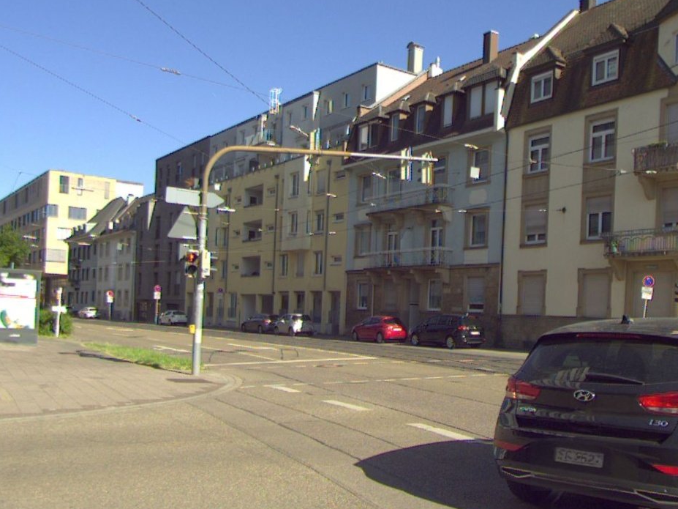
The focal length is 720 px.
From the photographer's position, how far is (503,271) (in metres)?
37.1

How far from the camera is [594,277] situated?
32540 millimetres

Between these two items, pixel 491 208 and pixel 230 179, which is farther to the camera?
pixel 230 179

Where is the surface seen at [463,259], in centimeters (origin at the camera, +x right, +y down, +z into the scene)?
(681, 27, 3931)

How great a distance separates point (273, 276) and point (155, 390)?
44594 mm

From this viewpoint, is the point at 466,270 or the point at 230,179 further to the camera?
the point at 230,179

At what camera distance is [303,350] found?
24.8m

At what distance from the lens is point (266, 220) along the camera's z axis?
59395 millimetres

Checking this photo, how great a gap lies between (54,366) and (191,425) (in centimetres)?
829

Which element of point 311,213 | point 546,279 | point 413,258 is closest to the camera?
point 546,279

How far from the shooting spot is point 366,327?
4076 centimetres

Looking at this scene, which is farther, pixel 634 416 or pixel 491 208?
pixel 491 208

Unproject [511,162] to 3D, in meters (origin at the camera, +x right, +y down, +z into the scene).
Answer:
(8.89, -4.53, 37.17)

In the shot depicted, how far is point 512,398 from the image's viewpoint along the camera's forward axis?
5.28m

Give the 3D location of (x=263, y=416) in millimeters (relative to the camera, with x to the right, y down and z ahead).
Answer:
(-1035, 2136, 9793)

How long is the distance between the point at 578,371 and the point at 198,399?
26.3 ft

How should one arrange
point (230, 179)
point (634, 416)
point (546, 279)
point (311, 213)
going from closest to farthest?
point (634, 416)
point (546, 279)
point (311, 213)
point (230, 179)

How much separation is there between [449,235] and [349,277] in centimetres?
992

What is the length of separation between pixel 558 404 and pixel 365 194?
136ft

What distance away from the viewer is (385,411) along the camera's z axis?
34.4 ft

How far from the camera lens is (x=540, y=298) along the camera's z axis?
114 ft

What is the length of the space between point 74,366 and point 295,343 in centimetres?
1297

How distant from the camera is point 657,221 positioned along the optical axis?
28.8 meters
